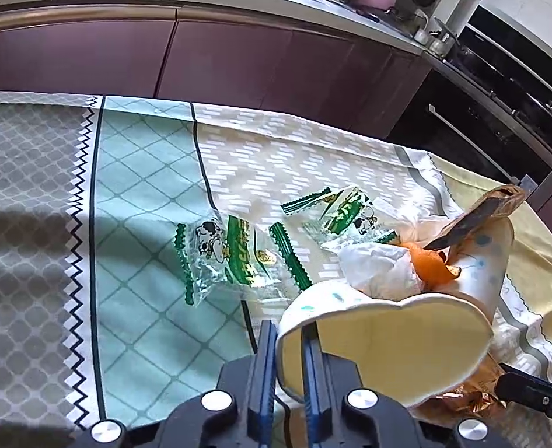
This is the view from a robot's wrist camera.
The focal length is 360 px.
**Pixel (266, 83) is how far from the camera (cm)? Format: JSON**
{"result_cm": 85}

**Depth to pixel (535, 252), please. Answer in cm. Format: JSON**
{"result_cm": 45}

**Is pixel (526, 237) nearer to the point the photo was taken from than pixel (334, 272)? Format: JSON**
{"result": false}

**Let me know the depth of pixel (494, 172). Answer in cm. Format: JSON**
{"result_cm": 147}

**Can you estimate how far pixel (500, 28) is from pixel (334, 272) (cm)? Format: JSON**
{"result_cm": 210}

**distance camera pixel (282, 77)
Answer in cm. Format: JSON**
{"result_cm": 88}

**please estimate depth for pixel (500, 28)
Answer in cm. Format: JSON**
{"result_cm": 151}

